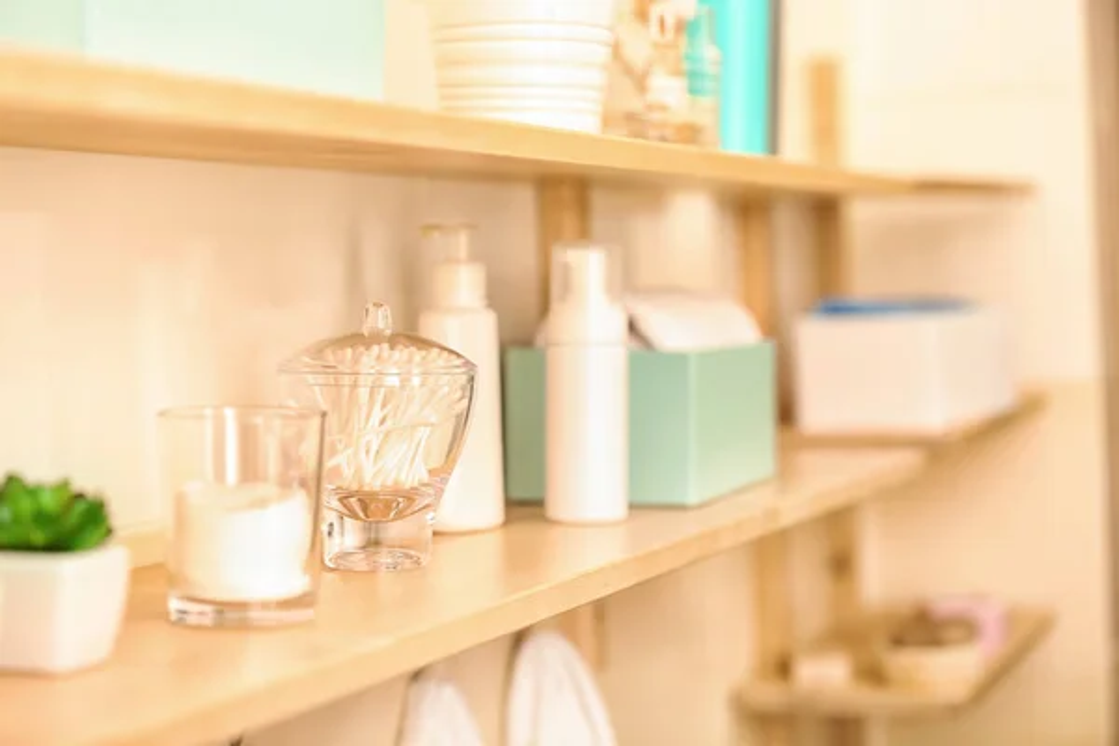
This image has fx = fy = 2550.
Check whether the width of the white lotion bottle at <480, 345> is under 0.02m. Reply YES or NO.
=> NO
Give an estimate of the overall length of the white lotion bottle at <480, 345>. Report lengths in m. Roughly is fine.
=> approx. 0.2m
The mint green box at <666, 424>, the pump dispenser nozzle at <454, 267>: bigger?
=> the mint green box
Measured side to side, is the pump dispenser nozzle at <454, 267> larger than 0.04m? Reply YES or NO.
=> NO
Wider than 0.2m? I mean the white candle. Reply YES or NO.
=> NO
